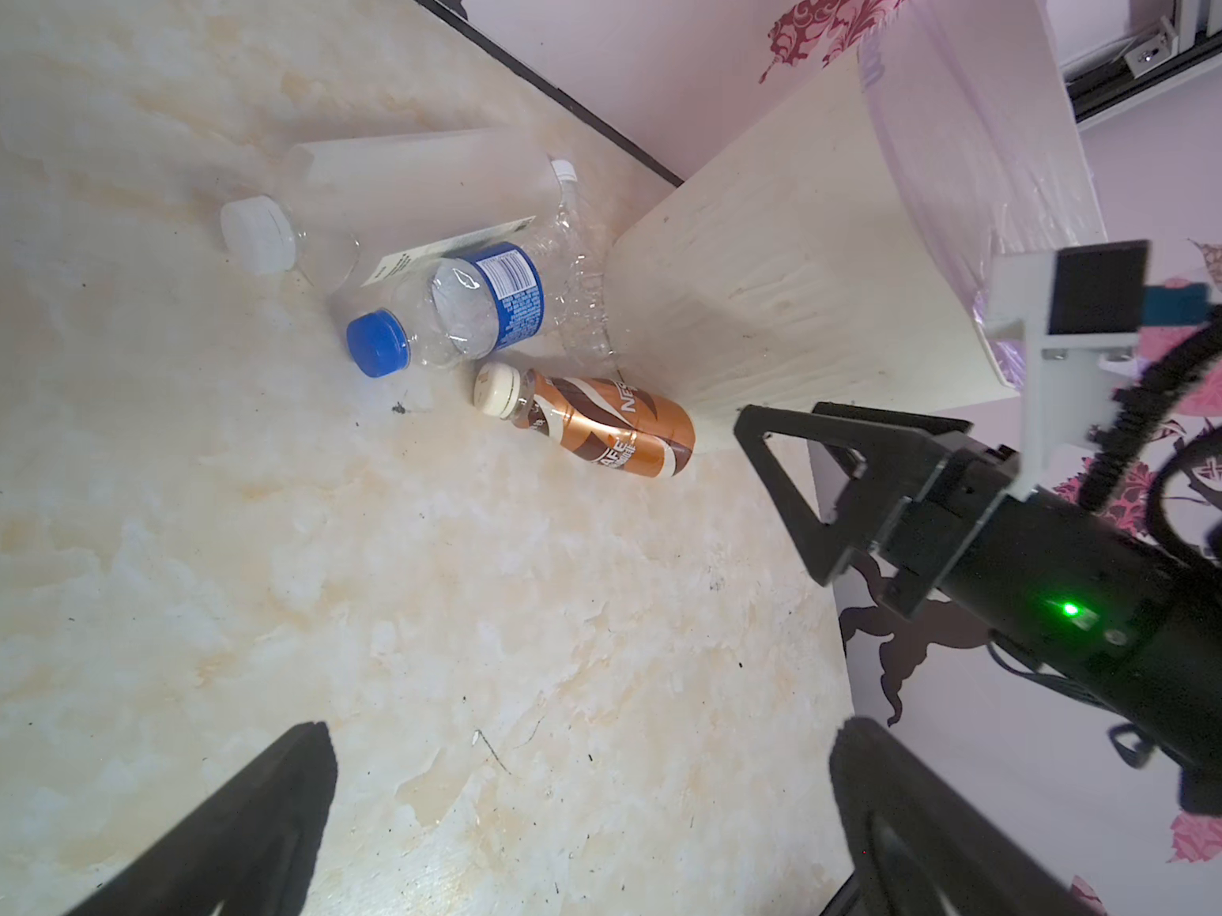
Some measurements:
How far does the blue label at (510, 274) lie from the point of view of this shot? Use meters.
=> approx. 0.315 meters
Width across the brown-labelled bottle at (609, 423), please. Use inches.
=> approx. 1.9 inches
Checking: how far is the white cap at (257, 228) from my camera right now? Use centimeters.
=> approx. 23.4 centimeters
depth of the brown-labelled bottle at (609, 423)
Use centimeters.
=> approx. 35.8 centimeters
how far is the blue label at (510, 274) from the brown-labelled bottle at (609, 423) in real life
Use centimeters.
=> approx. 11.0 centimeters
